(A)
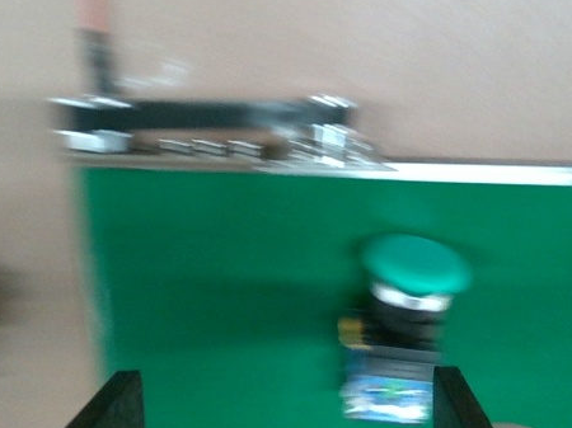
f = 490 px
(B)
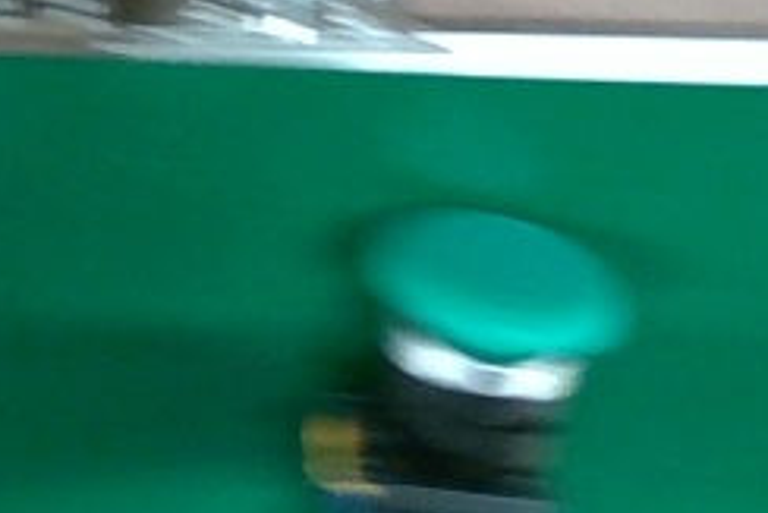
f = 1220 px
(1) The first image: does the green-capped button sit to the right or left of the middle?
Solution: right
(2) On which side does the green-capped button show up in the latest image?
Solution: right
